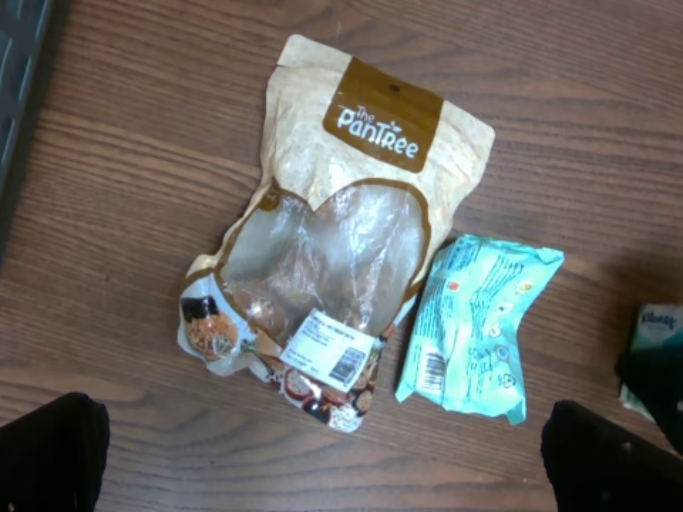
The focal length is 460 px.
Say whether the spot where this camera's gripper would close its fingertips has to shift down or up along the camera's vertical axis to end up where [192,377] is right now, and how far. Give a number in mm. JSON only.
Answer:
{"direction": "down", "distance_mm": 46}

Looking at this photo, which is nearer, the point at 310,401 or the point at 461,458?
the point at 310,401

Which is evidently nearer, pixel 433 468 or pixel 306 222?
pixel 306 222

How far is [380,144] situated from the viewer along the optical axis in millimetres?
289

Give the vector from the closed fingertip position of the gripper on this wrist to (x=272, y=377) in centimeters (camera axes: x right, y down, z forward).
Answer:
(-3.7, 4.0, 18.4)

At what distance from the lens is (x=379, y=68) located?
12.56 inches

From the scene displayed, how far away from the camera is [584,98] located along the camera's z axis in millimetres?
338

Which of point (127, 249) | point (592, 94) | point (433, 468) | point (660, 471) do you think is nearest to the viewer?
point (660, 471)

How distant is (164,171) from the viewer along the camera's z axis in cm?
29.9

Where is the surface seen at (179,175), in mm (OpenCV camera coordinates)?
(-107, -53, 300)

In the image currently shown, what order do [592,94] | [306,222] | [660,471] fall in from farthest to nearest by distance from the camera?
[592,94]
[306,222]
[660,471]

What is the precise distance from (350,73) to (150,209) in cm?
15.8

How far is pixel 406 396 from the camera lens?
0.309 m

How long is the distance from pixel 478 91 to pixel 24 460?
33.1 centimetres

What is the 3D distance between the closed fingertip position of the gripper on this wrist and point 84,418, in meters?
0.047

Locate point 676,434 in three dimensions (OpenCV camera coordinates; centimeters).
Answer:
(18.0, 9.6, 25.3)

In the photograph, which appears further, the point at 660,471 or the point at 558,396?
the point at 558,396

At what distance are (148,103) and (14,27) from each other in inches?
3.34

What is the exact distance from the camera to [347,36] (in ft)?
1.040

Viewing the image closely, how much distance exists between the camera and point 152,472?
0.966ft

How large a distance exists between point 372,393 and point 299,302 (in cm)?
8.3

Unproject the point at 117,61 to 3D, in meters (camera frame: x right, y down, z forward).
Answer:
(-0.148, -0.128, 0.297)

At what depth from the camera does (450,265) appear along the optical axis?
0.292 metres

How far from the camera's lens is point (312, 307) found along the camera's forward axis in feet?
0.907

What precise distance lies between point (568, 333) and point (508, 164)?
127 mm

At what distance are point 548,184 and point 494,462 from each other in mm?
199

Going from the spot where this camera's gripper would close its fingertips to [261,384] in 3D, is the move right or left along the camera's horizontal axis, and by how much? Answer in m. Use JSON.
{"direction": "left", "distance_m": 0.048}
